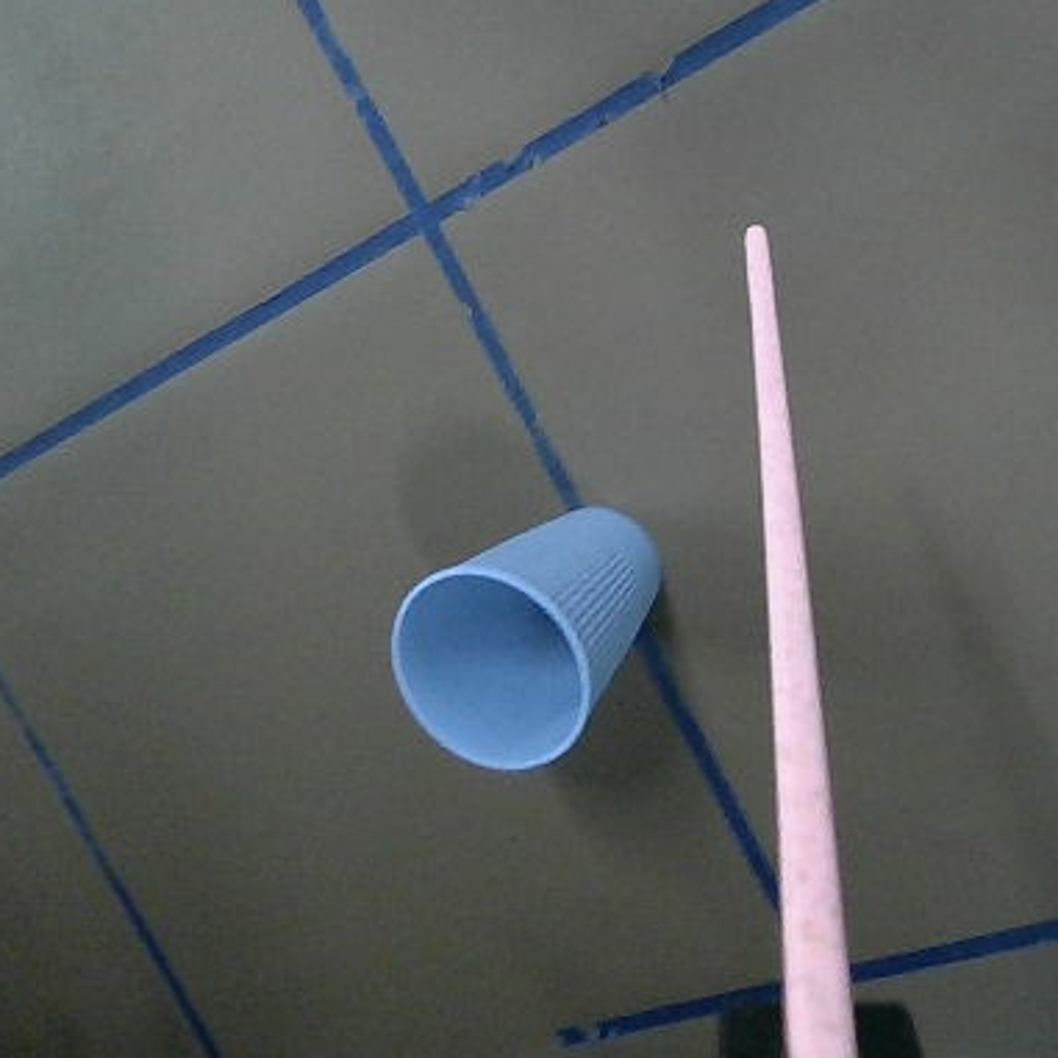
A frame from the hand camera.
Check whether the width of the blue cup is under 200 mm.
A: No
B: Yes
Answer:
B: Yes
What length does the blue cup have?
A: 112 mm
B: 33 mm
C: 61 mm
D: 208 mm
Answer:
A: 112 mm
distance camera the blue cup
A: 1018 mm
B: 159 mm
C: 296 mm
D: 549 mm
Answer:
D: 549 mm
